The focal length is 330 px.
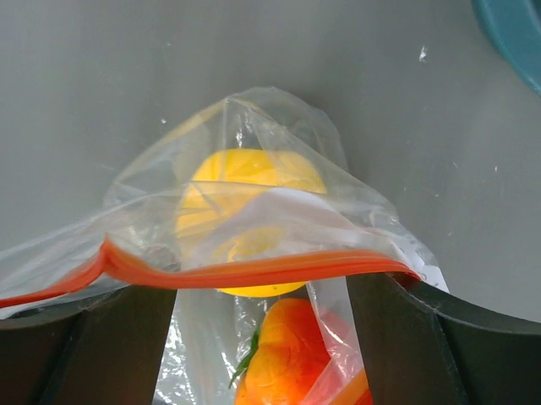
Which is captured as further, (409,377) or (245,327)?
(245,327)

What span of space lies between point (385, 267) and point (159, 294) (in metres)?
0.079

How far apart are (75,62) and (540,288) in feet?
1.069

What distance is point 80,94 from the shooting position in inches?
8.37

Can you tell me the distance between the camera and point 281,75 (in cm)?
19.3

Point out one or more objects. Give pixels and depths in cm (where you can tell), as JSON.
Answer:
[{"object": "glossy yellow plastic lemon", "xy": [249, 181], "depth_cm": 17.5}, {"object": "glossy red plastic tomato", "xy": [283, 359]}]

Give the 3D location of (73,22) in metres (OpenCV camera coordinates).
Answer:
(-0.121, -0.112, 0.200)

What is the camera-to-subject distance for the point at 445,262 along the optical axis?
20.9 cm

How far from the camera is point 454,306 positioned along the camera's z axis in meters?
0.081

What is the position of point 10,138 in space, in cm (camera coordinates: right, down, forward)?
(-18.1, -4.6, 22.8)

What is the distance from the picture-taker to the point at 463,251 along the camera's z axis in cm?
20.6

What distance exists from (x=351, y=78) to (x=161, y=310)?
15.5 centimetres

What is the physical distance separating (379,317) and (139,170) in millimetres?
178

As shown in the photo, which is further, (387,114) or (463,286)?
(463,286)

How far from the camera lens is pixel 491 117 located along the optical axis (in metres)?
0.183

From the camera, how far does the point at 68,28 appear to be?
0.202m

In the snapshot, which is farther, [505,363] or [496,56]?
[496,56]

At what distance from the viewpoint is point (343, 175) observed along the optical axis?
20.2 cm
